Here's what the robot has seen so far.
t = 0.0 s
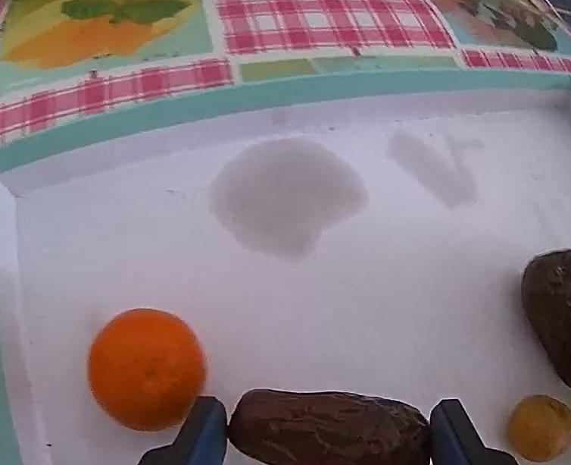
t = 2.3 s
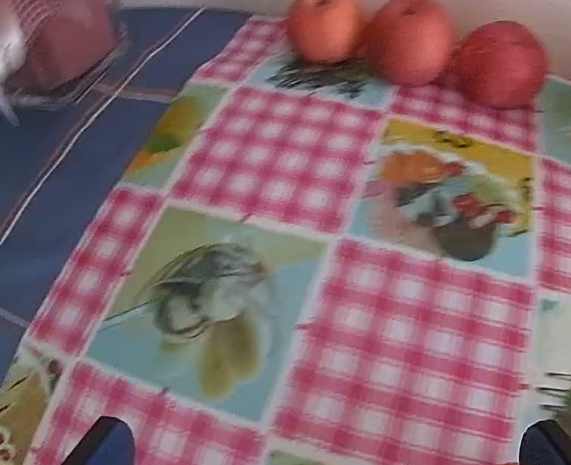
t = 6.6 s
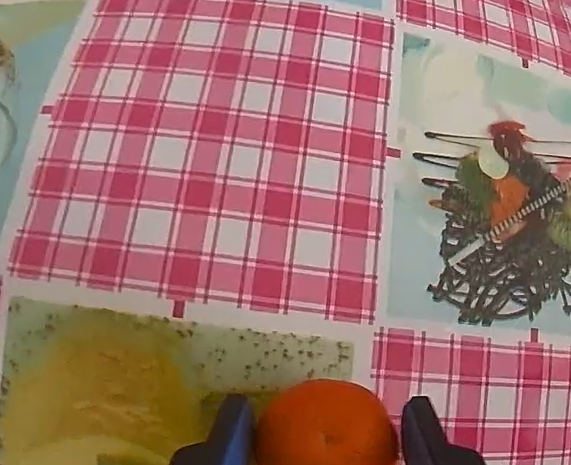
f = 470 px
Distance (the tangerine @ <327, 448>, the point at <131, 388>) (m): 0.064
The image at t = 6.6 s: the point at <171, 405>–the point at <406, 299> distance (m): 0.083
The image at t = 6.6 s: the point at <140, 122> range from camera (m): 0.156
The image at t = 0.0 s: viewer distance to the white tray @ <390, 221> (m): 0.183
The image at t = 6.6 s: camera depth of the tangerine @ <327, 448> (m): 0.104
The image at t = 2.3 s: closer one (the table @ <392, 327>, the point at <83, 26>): table @ <392, 327>
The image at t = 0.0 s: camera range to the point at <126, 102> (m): 0.189
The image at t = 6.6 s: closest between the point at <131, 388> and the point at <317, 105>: point at <131, 388>
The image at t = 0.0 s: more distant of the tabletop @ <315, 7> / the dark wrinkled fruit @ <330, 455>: tabletop
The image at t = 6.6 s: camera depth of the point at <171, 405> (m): 0.131
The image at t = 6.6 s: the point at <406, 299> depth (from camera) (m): 0.149
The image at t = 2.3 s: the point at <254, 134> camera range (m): 0.342
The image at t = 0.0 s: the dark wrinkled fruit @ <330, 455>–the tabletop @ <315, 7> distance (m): 0.217
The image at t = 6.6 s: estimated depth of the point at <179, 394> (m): 0.132
